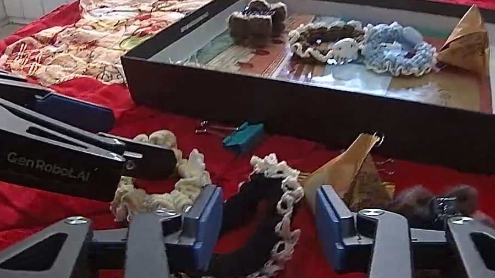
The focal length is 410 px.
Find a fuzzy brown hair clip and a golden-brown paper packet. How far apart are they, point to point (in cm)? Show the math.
Fuzzy brown hair clip: at (261, 20), depth ≈ 37.1 cm
Golden-brown paper packet: at (466, 47), depth ≈ 30.6 cm
Difference across the image ≈ 17.0 cm
Depth difference = 37.1 − 30.6 = 6.5 cm
Distance = √(difference across the image² + depth difference²) = √(17.0² + 6.5²) = 18.2 cm
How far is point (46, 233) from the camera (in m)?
0.07
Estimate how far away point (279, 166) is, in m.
0.19
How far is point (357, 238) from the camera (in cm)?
9.7
